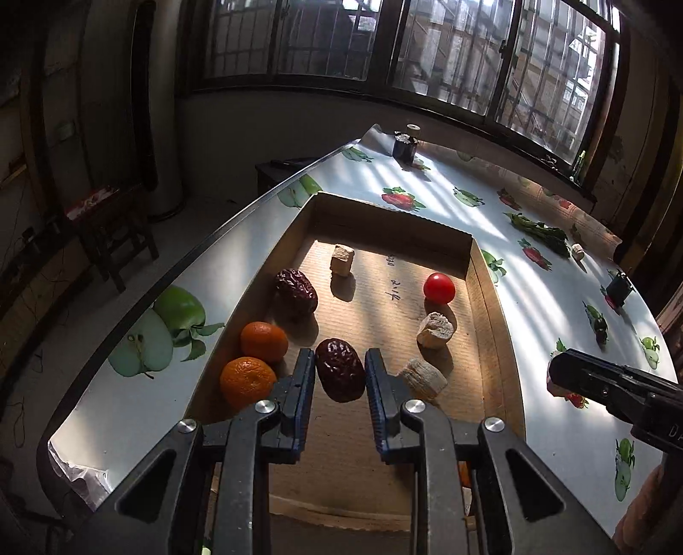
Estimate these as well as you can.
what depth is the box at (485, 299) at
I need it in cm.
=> 23.3 centimeters
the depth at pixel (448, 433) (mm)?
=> 65 millimeters
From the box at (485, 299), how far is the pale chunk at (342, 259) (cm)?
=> 14.6 centimeters
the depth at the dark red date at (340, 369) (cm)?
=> 11.6 centimeters
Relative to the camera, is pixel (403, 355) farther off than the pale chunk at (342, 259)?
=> No
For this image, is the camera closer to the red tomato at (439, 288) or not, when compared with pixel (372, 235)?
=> Yes
